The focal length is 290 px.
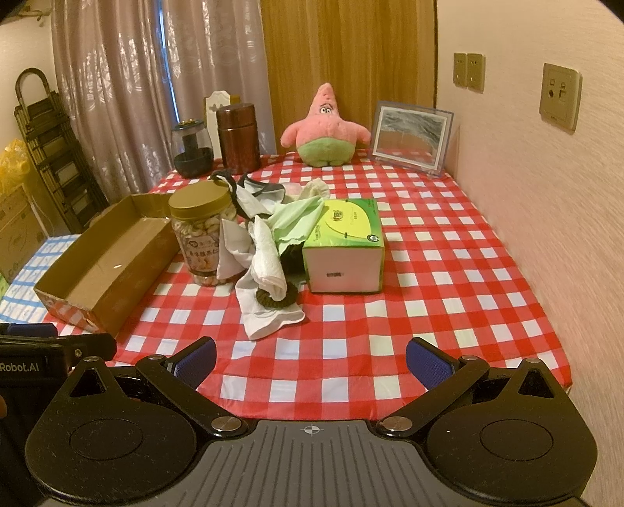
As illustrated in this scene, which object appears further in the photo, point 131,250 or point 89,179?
point 89,179

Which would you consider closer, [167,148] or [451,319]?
[451,319]

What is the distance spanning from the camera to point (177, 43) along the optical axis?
1.224 metres

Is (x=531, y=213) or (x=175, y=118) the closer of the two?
(x=531, y=213)

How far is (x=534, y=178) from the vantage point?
34.0 centimetres

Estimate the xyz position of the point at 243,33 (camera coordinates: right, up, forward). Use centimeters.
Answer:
(-38.1, 133.0, 122.3)

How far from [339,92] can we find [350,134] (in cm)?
16.9

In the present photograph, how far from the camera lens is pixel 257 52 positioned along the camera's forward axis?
128.9 cm

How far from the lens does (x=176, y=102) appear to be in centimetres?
149.3

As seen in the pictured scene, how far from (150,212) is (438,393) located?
69.7cm

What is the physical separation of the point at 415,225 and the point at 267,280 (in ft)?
1.032

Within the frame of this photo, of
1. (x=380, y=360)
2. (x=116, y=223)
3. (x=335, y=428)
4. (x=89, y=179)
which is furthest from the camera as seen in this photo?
(x=89, y=179)

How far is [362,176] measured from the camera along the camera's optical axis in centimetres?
69.3

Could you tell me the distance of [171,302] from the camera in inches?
16.03

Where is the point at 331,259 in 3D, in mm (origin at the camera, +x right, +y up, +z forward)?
(25, 10, 356)

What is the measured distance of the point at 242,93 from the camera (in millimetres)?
1491

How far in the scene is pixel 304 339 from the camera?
0.340 m

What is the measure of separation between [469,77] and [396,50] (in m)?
0.276

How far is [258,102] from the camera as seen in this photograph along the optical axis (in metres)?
1.500

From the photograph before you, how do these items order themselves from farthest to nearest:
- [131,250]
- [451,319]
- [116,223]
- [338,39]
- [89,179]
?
[89,179], [338,39], [116,223], [131,250], [451,319]

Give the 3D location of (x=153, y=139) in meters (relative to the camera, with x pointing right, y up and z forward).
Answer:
(-1.072, 0.876, 1.639)

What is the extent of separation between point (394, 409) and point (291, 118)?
0.821 m

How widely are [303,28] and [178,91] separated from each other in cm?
122.9
